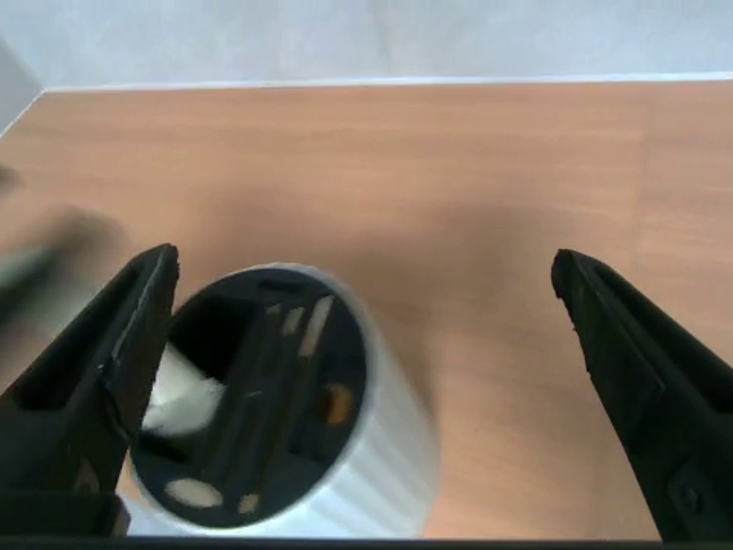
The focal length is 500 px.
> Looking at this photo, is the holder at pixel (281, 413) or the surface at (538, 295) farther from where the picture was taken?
the surface at (538, 295)
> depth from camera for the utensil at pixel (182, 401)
about 26.2 centimeters
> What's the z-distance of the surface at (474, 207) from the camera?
about 53.8 centimeters
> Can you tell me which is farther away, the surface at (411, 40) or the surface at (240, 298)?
the surface at (411, 40)
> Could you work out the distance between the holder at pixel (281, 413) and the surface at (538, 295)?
about 29.7 centimeters
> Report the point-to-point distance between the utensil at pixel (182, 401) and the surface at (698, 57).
about 57.8 centimeters
